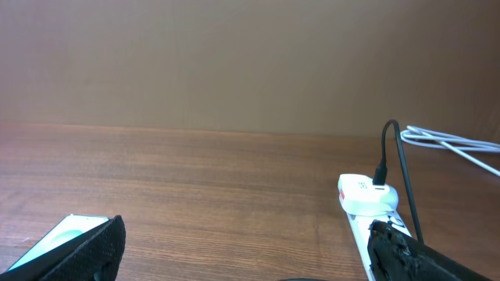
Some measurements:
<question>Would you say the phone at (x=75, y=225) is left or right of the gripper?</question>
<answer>Left.</answer>
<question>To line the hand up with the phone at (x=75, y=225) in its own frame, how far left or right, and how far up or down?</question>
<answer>23 centimetres to the left, 17 centimetres down.</answer>
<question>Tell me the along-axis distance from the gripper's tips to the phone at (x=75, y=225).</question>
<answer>19 centimetres.</answer>
